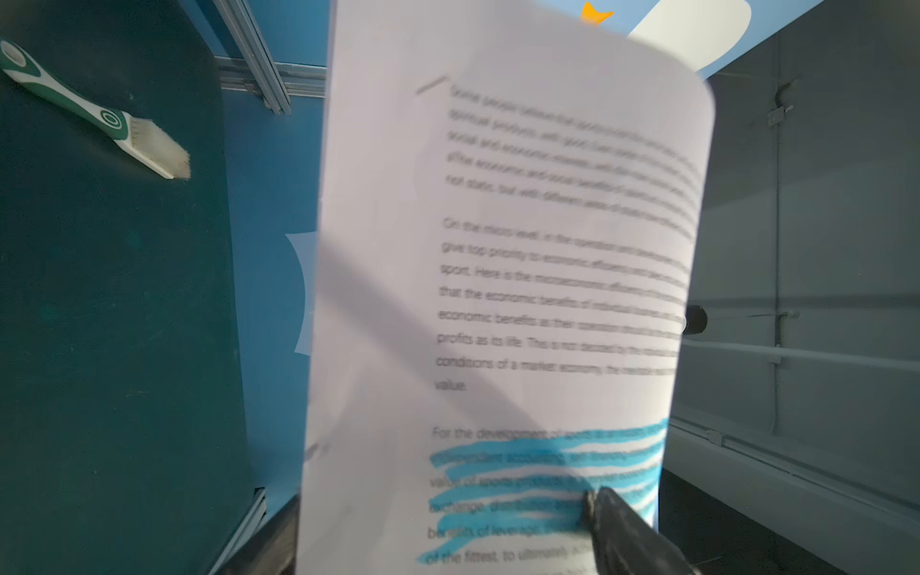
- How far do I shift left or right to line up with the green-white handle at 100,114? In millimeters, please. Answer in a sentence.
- Seen from the wrist camera, the green-white handle at 100,114 is offset from the fingertips by 299 mm left.
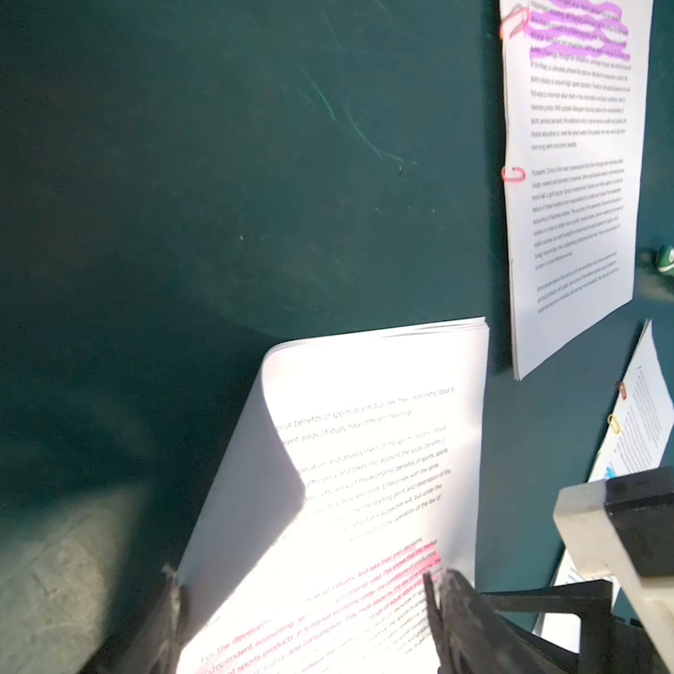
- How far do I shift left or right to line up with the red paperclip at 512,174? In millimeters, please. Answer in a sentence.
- Seen from the wrist camera, the red paperclip at 512,174 is offset from the fingertips by 110 mm right.
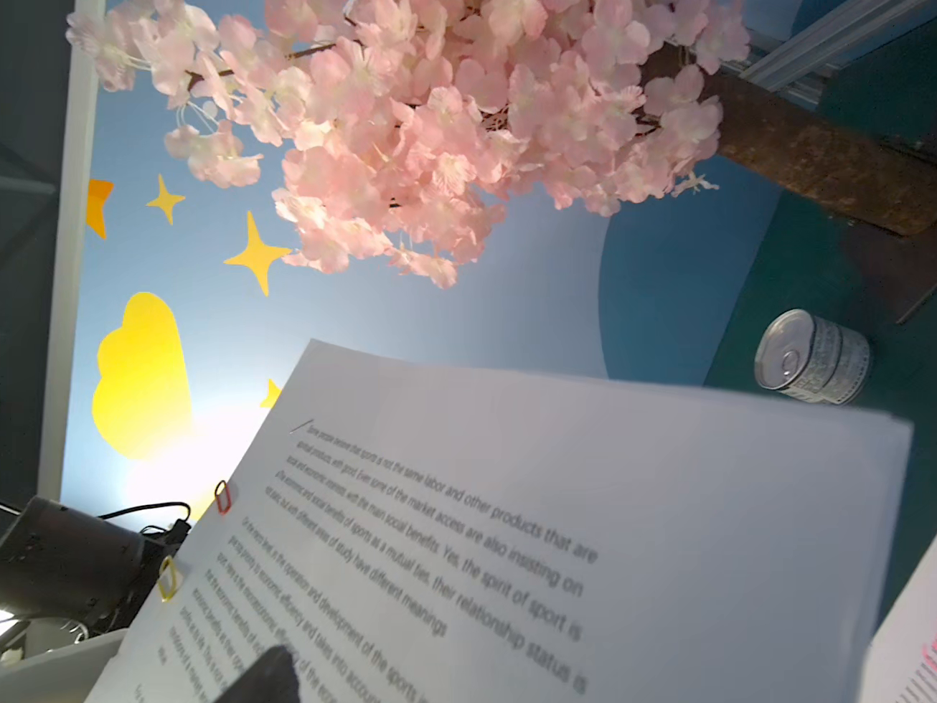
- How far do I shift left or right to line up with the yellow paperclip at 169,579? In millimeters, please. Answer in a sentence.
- Seen from the wrist camera, the yellow paperclip at 169,579 is offset from the fingertips by 137 mm left.
